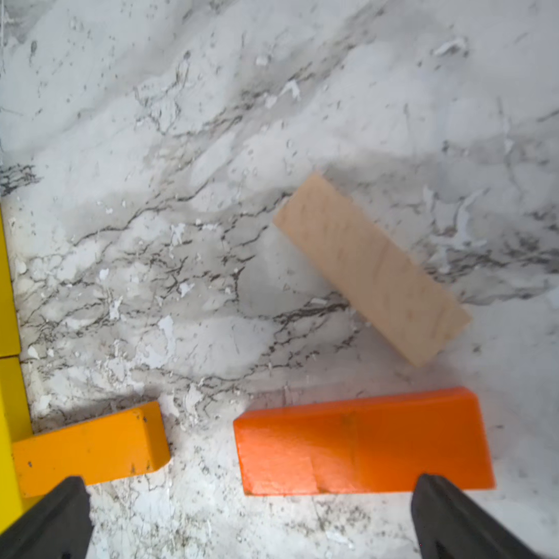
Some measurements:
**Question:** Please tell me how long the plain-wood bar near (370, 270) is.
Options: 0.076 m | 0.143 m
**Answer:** 0.076 m

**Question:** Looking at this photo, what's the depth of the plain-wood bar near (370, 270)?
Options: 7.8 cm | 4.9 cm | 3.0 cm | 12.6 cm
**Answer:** 12.6 cm

